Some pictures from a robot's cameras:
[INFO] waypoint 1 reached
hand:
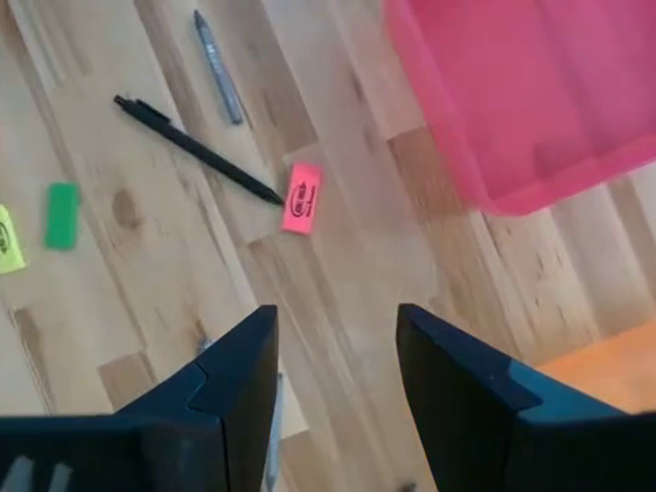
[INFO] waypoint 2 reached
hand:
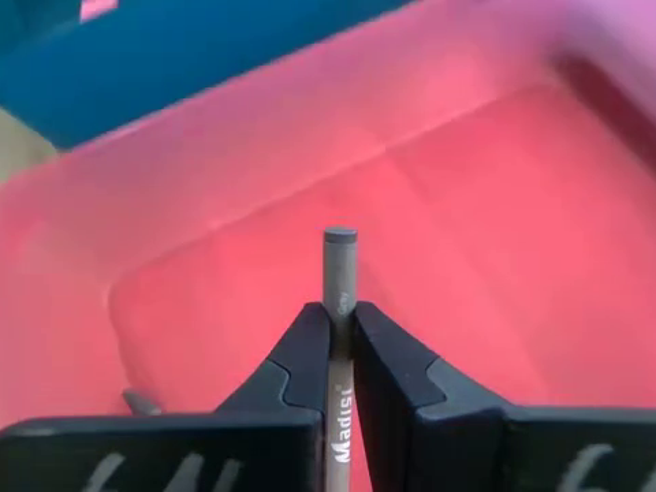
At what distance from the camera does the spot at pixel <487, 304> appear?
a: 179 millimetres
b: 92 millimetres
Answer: a
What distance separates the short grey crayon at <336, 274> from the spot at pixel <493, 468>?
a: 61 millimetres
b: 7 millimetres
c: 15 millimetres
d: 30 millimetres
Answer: a
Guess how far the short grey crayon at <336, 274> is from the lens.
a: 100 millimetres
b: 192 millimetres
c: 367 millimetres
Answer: a
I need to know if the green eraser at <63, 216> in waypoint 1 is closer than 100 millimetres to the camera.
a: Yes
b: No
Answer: b
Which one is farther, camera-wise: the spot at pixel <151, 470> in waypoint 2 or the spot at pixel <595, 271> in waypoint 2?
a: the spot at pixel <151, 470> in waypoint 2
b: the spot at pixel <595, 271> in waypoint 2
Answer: b
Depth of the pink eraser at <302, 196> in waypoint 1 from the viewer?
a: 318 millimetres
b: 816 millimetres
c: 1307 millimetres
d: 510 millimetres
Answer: a
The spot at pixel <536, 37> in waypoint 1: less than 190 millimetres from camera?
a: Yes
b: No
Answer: b
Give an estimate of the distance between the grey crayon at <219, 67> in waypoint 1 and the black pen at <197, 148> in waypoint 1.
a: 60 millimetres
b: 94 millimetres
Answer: a
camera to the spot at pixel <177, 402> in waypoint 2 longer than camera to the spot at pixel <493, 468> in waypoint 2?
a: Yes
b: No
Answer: a
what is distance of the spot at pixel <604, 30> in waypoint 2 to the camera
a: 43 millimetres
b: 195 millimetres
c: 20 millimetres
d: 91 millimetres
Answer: b
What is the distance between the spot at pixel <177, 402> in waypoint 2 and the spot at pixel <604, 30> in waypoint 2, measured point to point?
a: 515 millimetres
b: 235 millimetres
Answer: b
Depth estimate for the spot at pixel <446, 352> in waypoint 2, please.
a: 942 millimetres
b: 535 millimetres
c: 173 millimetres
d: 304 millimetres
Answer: c
